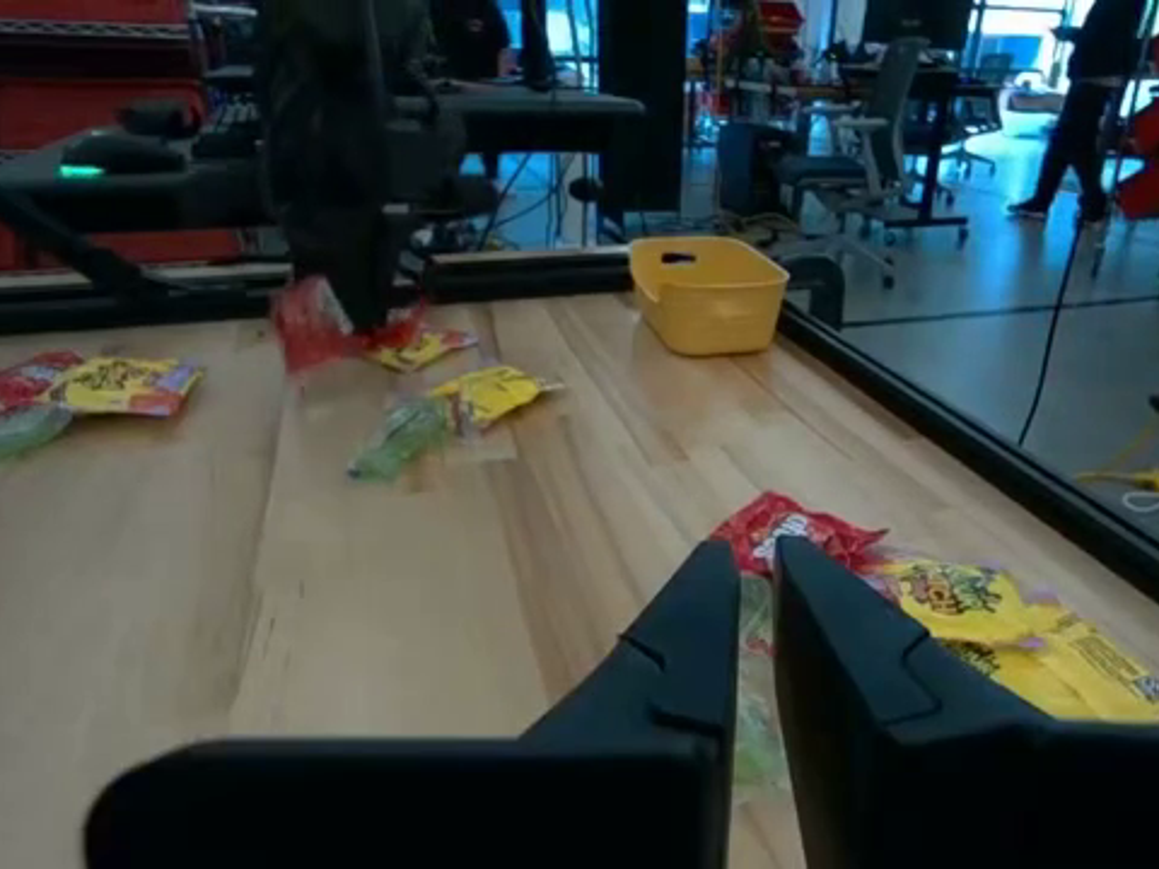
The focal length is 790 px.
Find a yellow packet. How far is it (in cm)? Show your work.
Position in the image: (112, 385)
Edges: (55, 382), (190, 389)
Apparent span = sqrt((190 - 55)**2 + (389 - 382)**2) = 135 px
True span ~ 7.9 cm
Depth = focal length * true span / apparent span = 790 * 7.9 / 135 = 46.2 cm
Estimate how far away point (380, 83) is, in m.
0.409
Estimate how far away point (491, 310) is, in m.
0.699
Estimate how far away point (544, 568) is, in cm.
36.4
